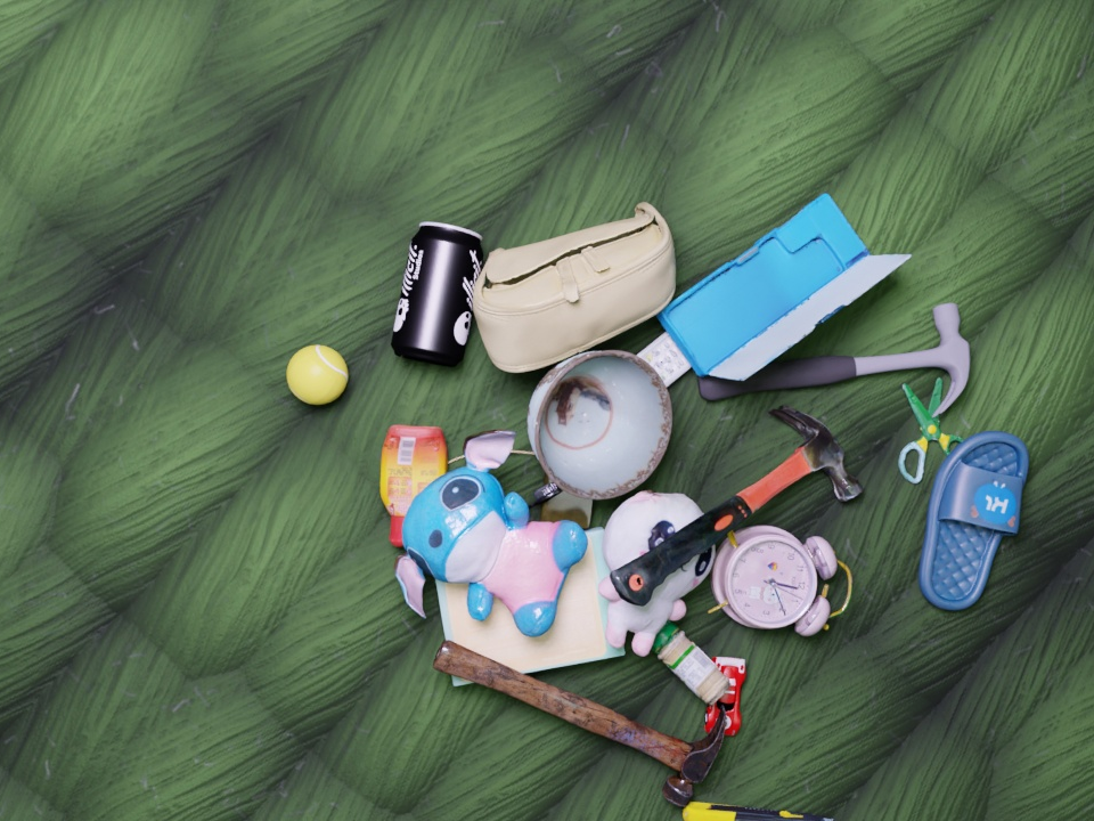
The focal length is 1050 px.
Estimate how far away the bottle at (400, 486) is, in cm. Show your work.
Edges: (406, 424), (400, 547)
True size ≈ 13.6 cm
Apparent size = √((406 − 400)² + (547 − 424)²) = 123 px
Depth = focal length × true size ÷ apparent size = 1050 × 13.6 ÷ 123 = 116.1 cm
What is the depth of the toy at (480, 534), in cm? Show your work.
Edges: (484, 433), (484, 620)
True size ≈ 19.6 cm
Apparent size = 620 − 433 = 187 px
Depth = focal length × true size ÷ apparent size = 1050 × 19.6 ÷ 187 = 110.1 cm
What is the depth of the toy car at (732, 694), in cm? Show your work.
Edges: (733, 657), (726, 736)
True size ≈ 9.0 cm
Apparent size = √((733 − 726)² + (736 − 657)²) = 79 px
Depth = focal length × true size ÷ apparent size = 1050 × 9.0 ÷ 79 = 119.6 cm
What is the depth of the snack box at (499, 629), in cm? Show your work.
Edges: (438, 603), (608, 572)
True size ≈ 19.2 cm
Apparent size = √((608 − 438)² + (603 − 572)²) = 173 px
Depth = focal length × true size ÷ apparent size = 1050 × 19.2 ÷ 173 = 116.5 cm
